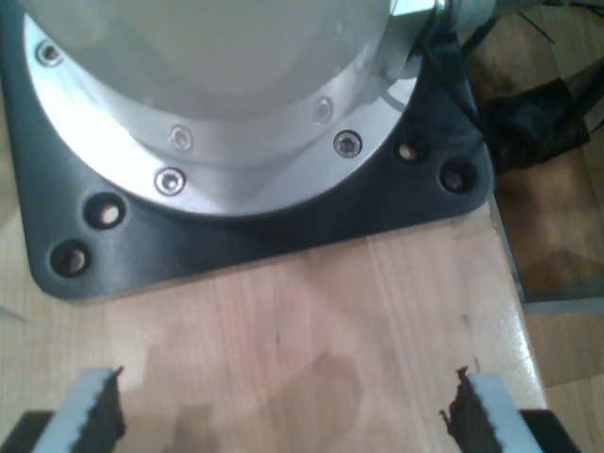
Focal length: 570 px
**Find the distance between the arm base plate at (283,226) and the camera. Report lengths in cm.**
16.4cm.

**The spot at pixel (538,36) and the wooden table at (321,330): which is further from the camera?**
The spot at pixel (538,36).

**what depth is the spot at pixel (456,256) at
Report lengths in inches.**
7.4in.

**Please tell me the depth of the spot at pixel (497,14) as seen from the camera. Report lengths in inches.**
6.2in.

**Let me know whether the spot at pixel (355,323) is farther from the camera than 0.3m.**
No.

